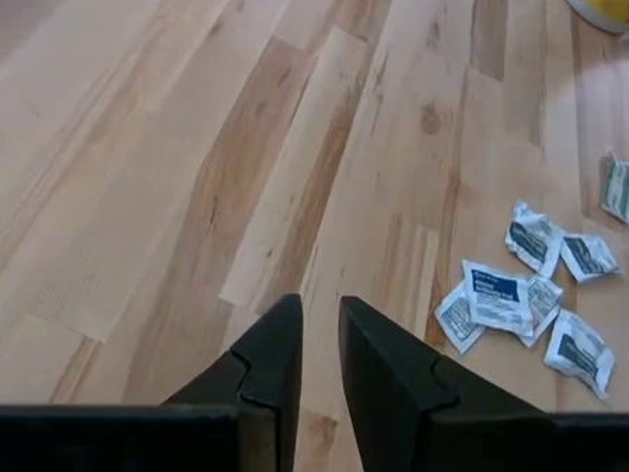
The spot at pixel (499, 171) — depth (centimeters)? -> ~40.0 cm
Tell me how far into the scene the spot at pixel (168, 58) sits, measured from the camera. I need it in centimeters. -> ~32.7 cm
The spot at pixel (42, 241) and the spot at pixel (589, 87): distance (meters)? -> ~0.557 m
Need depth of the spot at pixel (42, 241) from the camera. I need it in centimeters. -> ~23.7 cm
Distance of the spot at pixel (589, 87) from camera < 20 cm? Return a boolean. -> False
